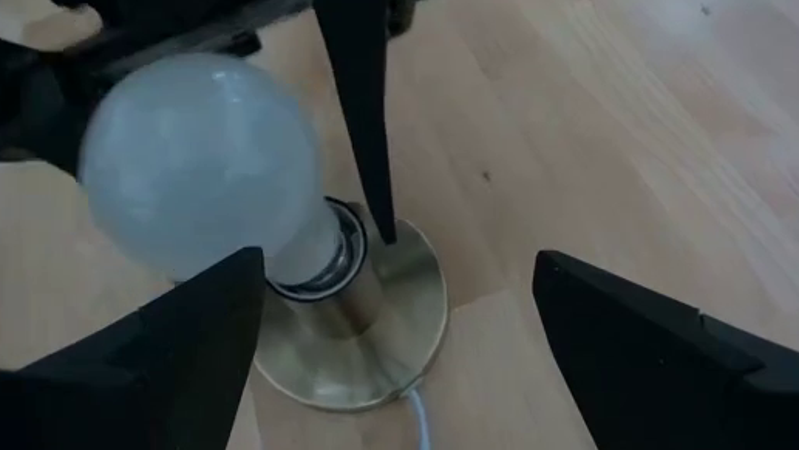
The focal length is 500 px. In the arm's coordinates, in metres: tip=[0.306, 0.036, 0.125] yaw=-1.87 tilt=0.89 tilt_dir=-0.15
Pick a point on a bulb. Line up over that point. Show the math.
Bulb: at (201, 163)
Going straight down, the gripper lands at: (430, 367)
Error right in the picture ≈ -0.041 m
Error up in the picture ≈ 0.020 m
Picture right, in the arm's axes = (cos(yaw), sin(yaw)) = (cos(-1.87), sin(-1.87)) = (-0.295, -0.956)
Picture up, in the arm's axes = (-sin(yaw), cos(yaw)) = (0.956, -0.295)
Move = error right × picture right + error up × picture up = -0.041 × (-0.295, -0.956) + 0.020 × (0.956, -0.295) = (0.031, 0.033) m
Goal = tip + move = (0.306, 0.036) + (0.031, 0.033) = (0.337, 0.069) m
Distance to move = √(0.031² + 0.033²) = 0.045 m
Already lined up (within 0.02 m)? 0.045 ≥ 0.02, so no
